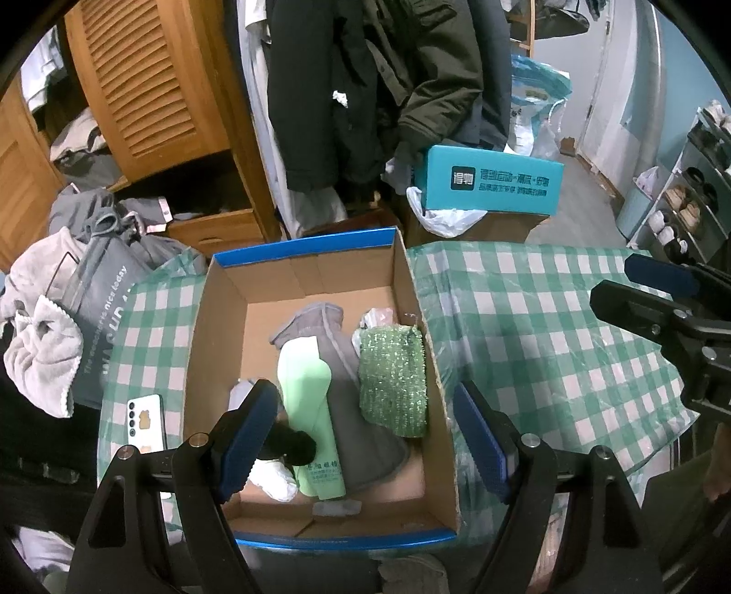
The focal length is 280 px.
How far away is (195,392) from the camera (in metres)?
0.23

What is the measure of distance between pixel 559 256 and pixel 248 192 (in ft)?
2.48

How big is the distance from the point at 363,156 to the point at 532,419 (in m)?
0.56

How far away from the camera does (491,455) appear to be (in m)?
0.07

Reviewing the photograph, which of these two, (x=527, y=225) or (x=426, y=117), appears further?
(x=527, y=225)

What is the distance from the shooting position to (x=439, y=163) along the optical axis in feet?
1.56

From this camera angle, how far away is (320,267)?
0.34 meters

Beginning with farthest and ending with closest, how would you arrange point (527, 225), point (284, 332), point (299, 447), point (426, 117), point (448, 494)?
point (527, 225) > point (426, 117) > point (284, 332) > point (299, 447) > point (448, 494)

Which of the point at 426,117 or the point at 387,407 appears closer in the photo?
the point at 387,407

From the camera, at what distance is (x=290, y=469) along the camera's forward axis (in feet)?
0.86

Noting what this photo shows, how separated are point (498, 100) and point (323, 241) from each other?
0.46 m

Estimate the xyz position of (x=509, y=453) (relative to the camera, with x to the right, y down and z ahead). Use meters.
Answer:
(0.042, 0.043, 0.066)

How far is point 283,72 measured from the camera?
368 millimetres

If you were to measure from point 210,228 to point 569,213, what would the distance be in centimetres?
149.6

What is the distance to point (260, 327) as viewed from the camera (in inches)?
14.74

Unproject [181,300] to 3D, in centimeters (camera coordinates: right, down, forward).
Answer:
(-31.0, -1.2, 40.3)

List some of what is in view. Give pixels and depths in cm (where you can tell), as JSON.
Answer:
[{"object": "teal box", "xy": [491, 181], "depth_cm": 49.5}, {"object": "shoe rack", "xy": [685, 201]}, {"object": "blue-edged cardboard box", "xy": [410, 299]}, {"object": "green sparkly sponge cloth", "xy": [393, 379], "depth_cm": 25.4}, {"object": "phone", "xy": [146, 423], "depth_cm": 29.5}, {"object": "grey cloth", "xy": [347, 402], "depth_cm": 27.6}]

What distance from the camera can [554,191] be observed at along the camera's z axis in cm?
50.5
